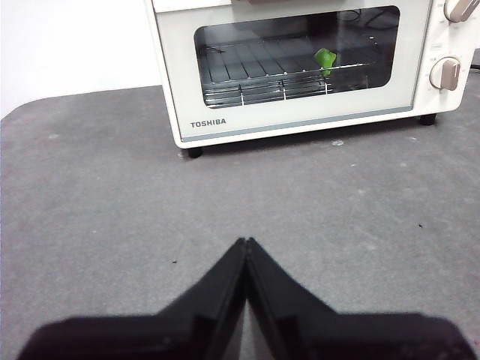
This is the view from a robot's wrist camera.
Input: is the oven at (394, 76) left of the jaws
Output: No
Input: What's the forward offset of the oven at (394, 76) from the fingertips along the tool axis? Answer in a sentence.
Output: Depth-wise, along the approach, the oven at (394, 76) lies in front of the fingers by 31.7 cm.
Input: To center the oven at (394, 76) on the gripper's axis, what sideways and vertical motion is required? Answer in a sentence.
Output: The alignment correction needed for the oven at (394, 76) in the tool frame is 17.4 cm to the right and 4.4 cm up.
